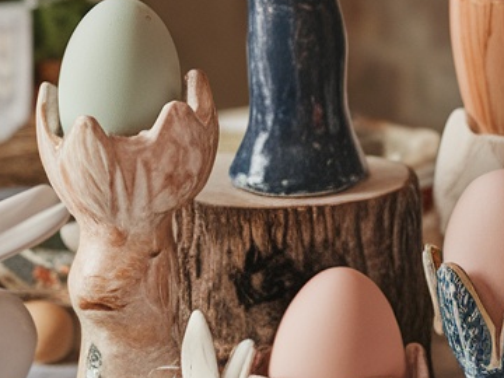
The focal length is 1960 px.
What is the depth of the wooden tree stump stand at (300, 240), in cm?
109.6
